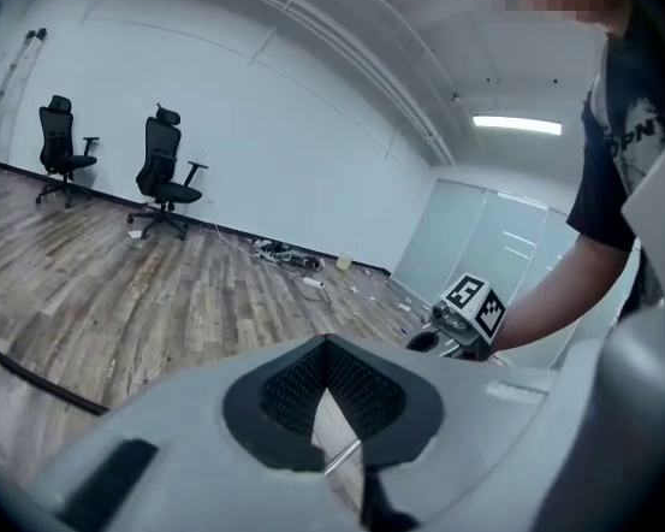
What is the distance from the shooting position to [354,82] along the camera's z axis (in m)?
1.864

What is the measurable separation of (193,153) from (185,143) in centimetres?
14.0

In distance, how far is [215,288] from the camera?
114.4 cm

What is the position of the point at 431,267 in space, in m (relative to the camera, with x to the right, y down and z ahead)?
(1.876, 0.058, 3.271)

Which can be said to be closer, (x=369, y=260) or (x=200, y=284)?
(x=200, y=284)

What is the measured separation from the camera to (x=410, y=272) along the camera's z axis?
11.808ft

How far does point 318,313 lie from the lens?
1.473 m

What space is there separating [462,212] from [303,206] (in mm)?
2857

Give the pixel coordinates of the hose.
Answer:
[3,358]

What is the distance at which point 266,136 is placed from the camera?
1775mm

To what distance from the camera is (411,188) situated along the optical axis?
3.306 meters

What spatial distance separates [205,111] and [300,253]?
6.845ft

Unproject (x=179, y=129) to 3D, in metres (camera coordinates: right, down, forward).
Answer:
(-1.649, -1.451, 1.259)

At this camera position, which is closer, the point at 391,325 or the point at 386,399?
the point at 386,399

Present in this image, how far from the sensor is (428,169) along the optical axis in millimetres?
3329

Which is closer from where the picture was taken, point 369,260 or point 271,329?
point 271,329

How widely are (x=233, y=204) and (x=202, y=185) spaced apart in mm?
437

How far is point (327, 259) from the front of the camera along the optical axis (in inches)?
120.30
